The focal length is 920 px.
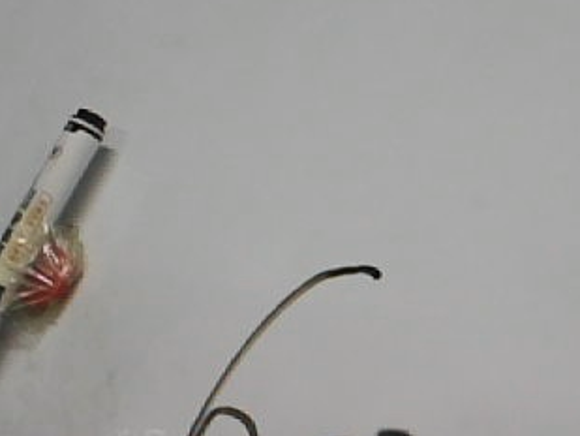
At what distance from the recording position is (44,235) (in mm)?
388

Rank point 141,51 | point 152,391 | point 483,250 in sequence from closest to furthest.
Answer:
1. point 483,250
2. point 152,391
3. point 141,51

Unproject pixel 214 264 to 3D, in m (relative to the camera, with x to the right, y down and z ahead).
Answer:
(-0.029, 0.018, 0.365)

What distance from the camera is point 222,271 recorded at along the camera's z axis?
0.362 m

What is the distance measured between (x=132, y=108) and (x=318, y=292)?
13.9 cm

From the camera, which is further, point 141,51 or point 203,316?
point 141,51

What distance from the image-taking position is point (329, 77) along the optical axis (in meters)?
0.377

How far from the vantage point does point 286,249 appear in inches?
13.86

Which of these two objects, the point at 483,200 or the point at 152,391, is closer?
the point at 483,200

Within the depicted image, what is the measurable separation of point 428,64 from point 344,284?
0.306 ft

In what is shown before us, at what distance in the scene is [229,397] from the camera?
1.106ft

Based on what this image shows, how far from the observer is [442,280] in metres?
0.316

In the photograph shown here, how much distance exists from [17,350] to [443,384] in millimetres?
189

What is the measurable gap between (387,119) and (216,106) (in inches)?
3.22

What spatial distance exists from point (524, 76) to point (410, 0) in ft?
0.213

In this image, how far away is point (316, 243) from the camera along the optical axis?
34.7 cm

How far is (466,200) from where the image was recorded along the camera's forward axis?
1.066 feet

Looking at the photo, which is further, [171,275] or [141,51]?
[141,51]

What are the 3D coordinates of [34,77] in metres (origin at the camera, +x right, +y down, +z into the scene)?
(-0.123, -0.067, 0.462)

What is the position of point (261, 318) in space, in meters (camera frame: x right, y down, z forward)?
(-0.010, 0.038, 0.345)

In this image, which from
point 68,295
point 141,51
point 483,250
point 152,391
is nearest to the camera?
point 483,250

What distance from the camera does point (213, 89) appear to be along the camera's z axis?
40.4 centimetres

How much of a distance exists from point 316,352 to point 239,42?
15.1 cm
